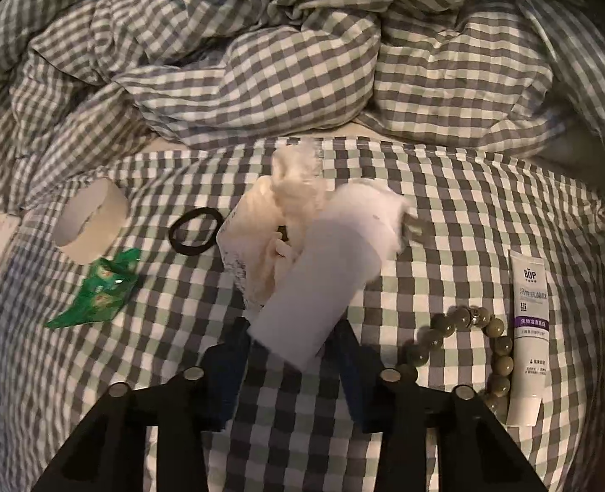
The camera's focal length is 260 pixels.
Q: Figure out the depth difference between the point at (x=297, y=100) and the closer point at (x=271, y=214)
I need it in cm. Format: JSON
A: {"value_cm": 6.4}
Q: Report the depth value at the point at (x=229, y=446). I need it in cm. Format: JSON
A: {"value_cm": 9.5}
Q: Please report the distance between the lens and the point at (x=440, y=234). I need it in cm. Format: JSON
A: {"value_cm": 15.2}
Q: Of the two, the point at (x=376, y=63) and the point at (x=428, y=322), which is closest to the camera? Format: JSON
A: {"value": "point at (x=428, y=322)"}
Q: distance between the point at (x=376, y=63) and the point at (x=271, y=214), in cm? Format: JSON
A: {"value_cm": 17.3}
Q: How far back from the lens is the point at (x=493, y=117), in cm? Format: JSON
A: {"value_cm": 15.9}
